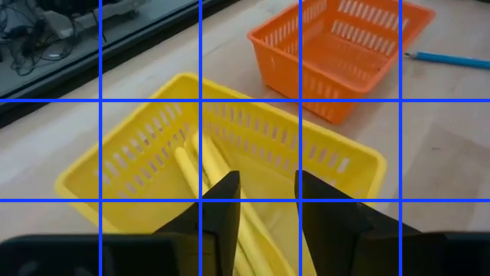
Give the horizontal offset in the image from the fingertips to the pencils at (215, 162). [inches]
1.3 left
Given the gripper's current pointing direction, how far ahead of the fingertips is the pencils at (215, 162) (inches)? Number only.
2.7
